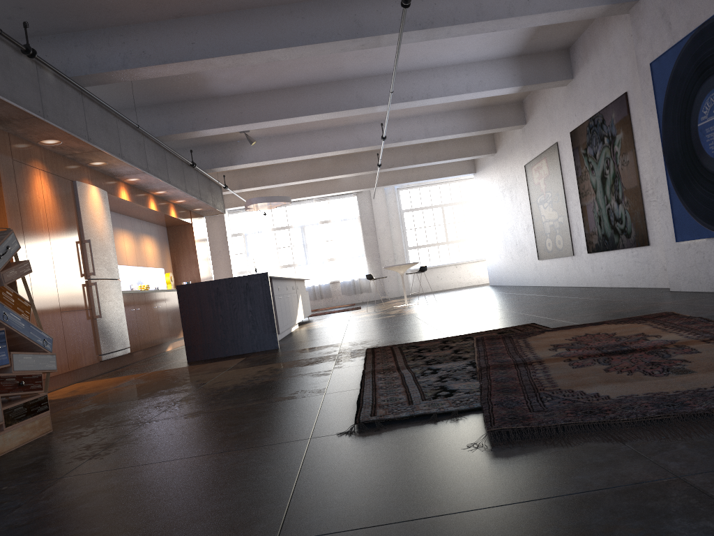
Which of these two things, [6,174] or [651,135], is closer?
[6,174]

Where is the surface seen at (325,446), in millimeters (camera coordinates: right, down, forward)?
(-238, 685, 2570)

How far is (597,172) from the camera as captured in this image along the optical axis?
32.1 feet

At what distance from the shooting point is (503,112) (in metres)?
13.1

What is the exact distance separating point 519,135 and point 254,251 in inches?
427

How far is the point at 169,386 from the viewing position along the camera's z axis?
546cm

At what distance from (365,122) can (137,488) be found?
37.2 feet

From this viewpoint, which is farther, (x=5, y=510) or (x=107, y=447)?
(x=107, y=447)

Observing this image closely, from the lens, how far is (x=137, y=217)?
11.2 metres

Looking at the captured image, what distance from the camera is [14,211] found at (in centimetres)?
623

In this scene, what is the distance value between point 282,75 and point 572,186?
5321mm

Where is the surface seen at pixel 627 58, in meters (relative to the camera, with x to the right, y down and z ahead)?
(3.26, -2.97, 8.24)

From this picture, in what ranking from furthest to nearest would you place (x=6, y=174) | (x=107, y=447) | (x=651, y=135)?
(x=651, y=135) → (x=6, y=174) → (x=107, y=447)

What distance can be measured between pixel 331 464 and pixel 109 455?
53.7 inches

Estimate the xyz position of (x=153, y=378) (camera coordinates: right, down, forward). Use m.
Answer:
(-2.36, 0.99, 6.32)

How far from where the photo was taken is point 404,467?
213 centimetres

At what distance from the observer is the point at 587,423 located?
2.24 metres

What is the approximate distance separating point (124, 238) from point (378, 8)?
607cm

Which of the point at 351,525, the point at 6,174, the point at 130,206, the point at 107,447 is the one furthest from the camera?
the point at 130,206

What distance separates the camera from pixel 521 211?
14412 millimetres

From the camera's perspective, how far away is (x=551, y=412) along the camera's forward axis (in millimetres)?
2451

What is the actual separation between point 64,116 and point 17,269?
11.3 ft

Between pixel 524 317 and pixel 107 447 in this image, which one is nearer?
pixel 107 447
